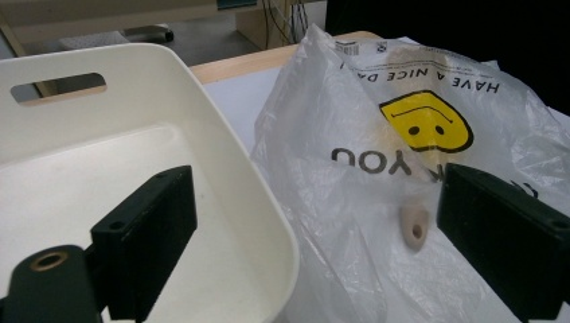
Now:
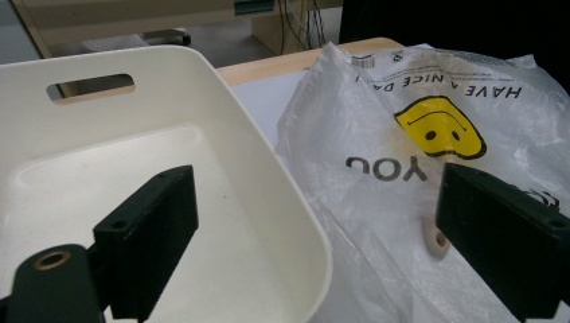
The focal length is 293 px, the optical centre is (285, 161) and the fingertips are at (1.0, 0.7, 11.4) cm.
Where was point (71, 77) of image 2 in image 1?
[37, 77]
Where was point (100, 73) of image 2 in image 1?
[67, 73]
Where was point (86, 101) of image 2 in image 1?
[55, 102]
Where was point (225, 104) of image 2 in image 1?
[198, 103]
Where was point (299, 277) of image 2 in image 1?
[274, 276]
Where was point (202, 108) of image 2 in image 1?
[178, 107]
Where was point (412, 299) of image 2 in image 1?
[389, 291]
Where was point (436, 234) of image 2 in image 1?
[412, 227]
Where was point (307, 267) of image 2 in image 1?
[280, 265]
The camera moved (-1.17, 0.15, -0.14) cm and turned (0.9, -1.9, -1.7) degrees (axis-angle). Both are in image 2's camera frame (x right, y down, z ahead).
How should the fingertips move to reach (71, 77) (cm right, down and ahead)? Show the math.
Match in image 1: (37, 77)
Lens distortion: small
Corrected for the turn = (37, 77) rotated by (-0.9, 1.9, 1.7) degrees = (57, 77)
Disparity in x = 57 − 71 = -14 px
Pixels from centre = 57 − 285 = -228 px
Depth = (focal length × move right − pixels from centre × move ahead) ÷ disparity = (293 × (-1.17) − (-228) × (-0.14)) ÷ (-14) = (-342.81 − 31.92) ÷ (-14) = -374.73 ÷ (-14) = 26.8 cm
Right of the camera ≈ -19.8 cm
Down from the camera ≈ -7.8 cm
Offset = (right, down, depth) − fingertips = (-19.8, -7.8, 26.8) − (1.0, 0.7, 11.4) = (-20.8, -8.5, 15.4) cm
Between the fingers? no
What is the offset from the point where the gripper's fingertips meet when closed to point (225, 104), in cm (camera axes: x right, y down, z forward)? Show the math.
Match in image 1: (198, 103)
Lens distortion: small
Corrected for the turn = (198, 103) rotated by (-0.9, 1.9, 1.7) degrees = (210, 106)
Disparity in x = 210 − 225 = -15 px
Pixels from centre = 210 − 285 = -75 px
Depth = (focal length × move right − pixels from centre × move ahead) ÷ disparity = (293 × (-1.17) − (-75) × (-0.14)) ÷ (-15) = (-342.81 − 10.5) ÷ (-15) = -353.31 ÷ (-15) = 23.6 cm
Right of the camera = (x − centre x) × depth ÷ focal length = (225 − 285) × 23.6 ÷ 293 = -4.8 cm
Down from the camera = (y − centre y) × depth ÷ focal length = (104 − 161) × 23.6 ÷ 293 = -4.6 cm
Offset = (right, down, depth) − fingertips = (-4.8, -4.6, 23.6) − (1.0, 0.7, 11.4) = (-5.8, -5.3, 12.2) cm
Between the fingers? no
